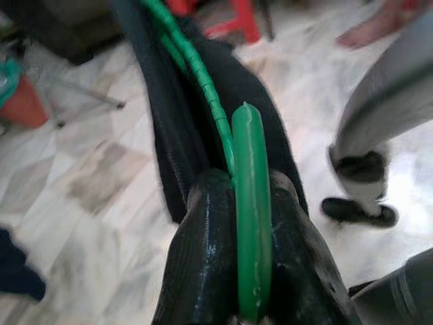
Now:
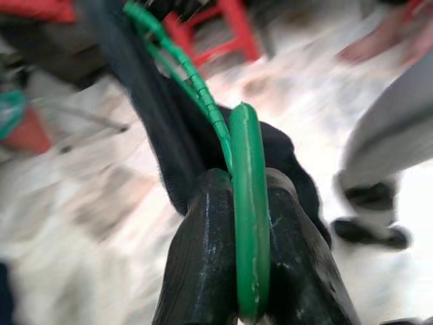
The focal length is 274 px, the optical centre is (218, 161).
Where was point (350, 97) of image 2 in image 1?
[347, 81]
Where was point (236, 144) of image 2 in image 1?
on the gripper
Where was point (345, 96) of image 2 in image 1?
[342, 80]
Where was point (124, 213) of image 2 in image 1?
[118, 188]
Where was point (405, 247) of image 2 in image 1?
[391, 226]
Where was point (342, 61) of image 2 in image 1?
[340, 46]
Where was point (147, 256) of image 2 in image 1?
[141, 230]
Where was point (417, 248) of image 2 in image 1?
[402, 227]
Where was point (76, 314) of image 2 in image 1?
[68, 283]
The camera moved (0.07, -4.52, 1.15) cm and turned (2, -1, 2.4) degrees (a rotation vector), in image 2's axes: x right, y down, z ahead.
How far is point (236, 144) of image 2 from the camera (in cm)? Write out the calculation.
Same point in image 1: it moves with the camera, so can't triangulate
Depth ~ 6.3 cm
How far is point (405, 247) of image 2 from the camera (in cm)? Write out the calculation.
Same point in image 1: (391, 226)
Lens distortion: small
Without the rotation = (391, 226) rotated by (-2, 1, -2.4) degrees = (402, 229)
Shift in y = 229 - 247 = -18 px
Pixels from centre = 229 - 161 = 68 px
Depth = (focal length * move down - pixels from centre * move ahead) / shift = (274 * (-4.52) - 68 * 1.15) / (-18) = (-1238.48 - 78.2) / (-18) = -1316.68 / (-18) = 73.1 cm
